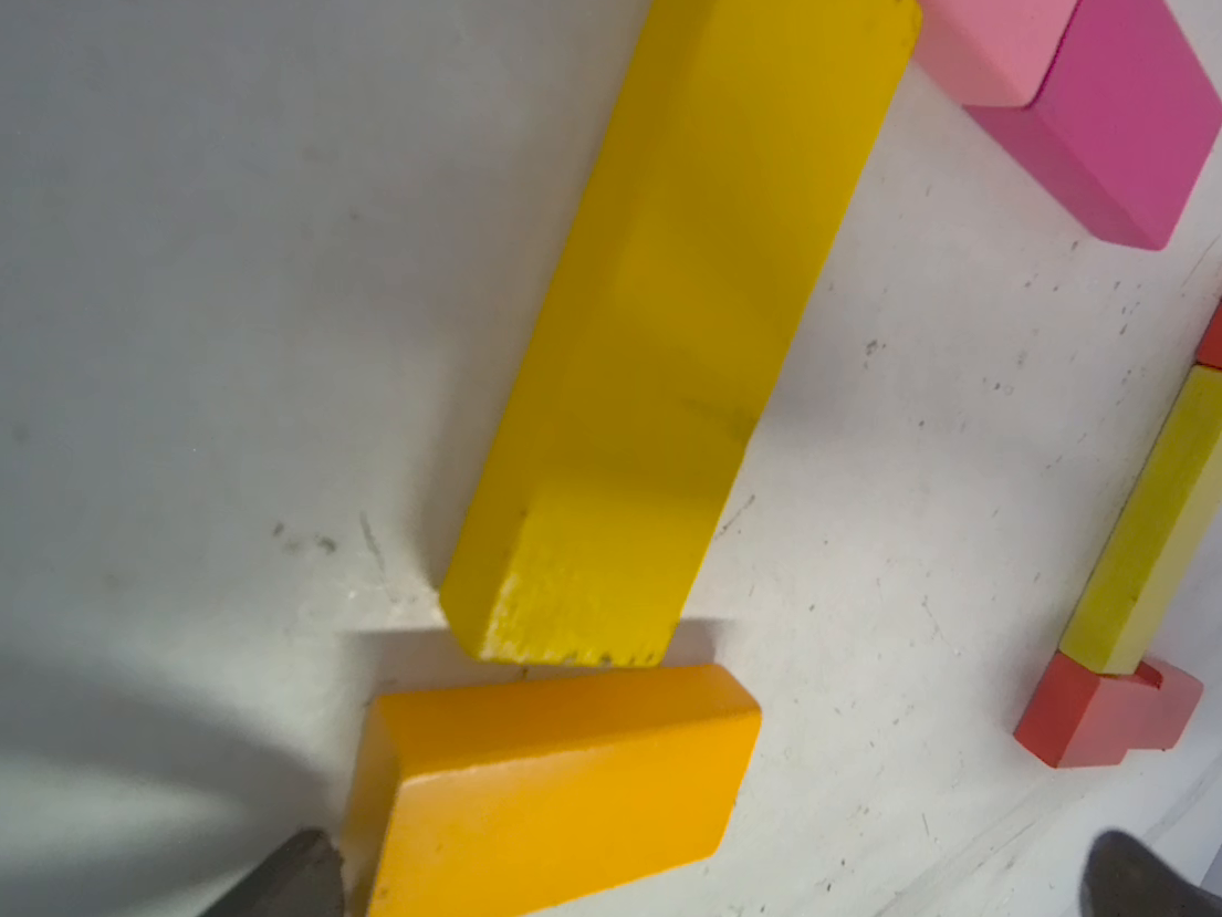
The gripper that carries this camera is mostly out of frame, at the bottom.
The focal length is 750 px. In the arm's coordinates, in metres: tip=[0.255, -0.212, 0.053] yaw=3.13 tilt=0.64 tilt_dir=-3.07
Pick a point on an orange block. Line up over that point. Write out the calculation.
Orange block: at (560, 809)
Where the gripper would land: (635, 764)
Gap right in the image ≈ -0.012 m
Gap up in the image ≈ -0.001 m
Image right, in the arm's axes = (cos(yaw), sin(yaw)) = (cos(3.13), sin(3.13)) = (-1.000, 0.012)
Image up, in the arm's axes = (-sin(yaw), cos(yaw)) = (-0.012, -1.000)
Move = gap right * image right + gap up * image up = -0.012 * (-1.000, 0.012) + (-0.001) * (-0.012, -1.000) = (0.012, 0.001) m
Goal = tip + move = (0.255, -0.212) + (0.012, 0.001) = (0.267, -0.211) m
Length of the move = sqrt(0.012^2 + 0.001^2) = 0.012 m
Already lined up (within 0.02 m)? 0.012 < 0.02, so yes
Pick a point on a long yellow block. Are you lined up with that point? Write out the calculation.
Long yellow block: at (686, 259)
Where the gripper would land: (635, 764)
Gap right in the image ≈ 0.009 m
Gap up in the image ≈ 0.069 m
Image right, in the arm's axes = (cos(yaw), sin(yaw)) = (cos(3.13), sin(3.13)) = (-1.000, 0.012)
Image up, in the arm's axes = (-sin(yaw), cos(yaw)) = (-0.012, -1.000)
Move = gap right * image right + gap up * image up = 0.009 * (-1.000, 0.012) + 0.069 * (-0.012, -1.000) = (-0.010, -0.069) m
Goal = tip + move = (0.255, -0.212) + (-0.010, -0.069) = (0.245, -0.281) m
Length of the move = sqrt((-0.010)^2 + (-0.069)^2) = 0.070 m
Lined up (within 0.02 m)? 0.070 >= 0.02, so no
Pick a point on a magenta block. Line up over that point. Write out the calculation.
Magenta block: at (1113, 106)
Where the gripper would land: (635, 764)
Gap right in the image ≈ 0.095 m
Gap up in the image ≈ 0.083 m
Image right, in the arm's axes = (cos(yaw), sin(yaw)) = (cos(3.13), sin(3.13)) = (-1.000, 0.012)
Image up, in the arm's axes = (-sin(yaw), cos(yaw)) = (-0.012, -1.000)
Move = gap right * image right + gap up * image up = 0.095 * (-1.000, 0.012) + 0.083 * (-0.012, -1.000) = (-0.096, -0.082) m
Goal = tip + move = (0.255, -0.212) + (-0.096, -0.082) = (0.159, -0.294) m
Length of the move = sqrt((-0.096)^2 + (-0.082)^2) = 0.126 m
Already lined up (within 0.02 m)? 0.126 >= 0.02, so no
